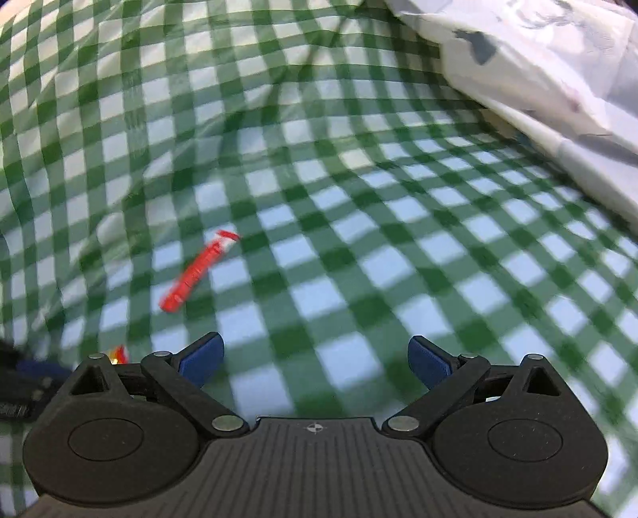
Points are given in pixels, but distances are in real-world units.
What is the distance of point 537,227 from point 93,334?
0.44 meters

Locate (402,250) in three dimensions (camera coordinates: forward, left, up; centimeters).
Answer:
(23.9, -7.1, 1.3)

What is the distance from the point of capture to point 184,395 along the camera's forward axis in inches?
2.62

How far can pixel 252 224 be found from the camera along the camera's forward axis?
0.29 metres

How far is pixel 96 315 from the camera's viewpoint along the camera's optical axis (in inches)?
8.99

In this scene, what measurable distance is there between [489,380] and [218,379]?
160 millimetres

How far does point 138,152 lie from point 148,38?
0.517ft

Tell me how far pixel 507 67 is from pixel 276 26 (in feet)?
1.03

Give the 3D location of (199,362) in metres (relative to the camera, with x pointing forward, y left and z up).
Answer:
(0.106, 0.045, -0.037)

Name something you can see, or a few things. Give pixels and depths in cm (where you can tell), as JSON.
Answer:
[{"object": "checked cover", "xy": [359, 247], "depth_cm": 24.9}, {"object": "pale sheet", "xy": [538, 72]}, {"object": "red stick", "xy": [195, 273], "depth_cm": 24.8}]

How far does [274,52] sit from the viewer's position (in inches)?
12.00

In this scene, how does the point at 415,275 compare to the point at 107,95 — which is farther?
the point at 107,95

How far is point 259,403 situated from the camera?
0.16 m

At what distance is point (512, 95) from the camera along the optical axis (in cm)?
29.9

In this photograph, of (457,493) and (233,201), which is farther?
(233,201)

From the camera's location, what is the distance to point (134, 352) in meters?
0.20

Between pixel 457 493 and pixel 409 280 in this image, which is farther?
pixel 409 280

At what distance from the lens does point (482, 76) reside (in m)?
0.31
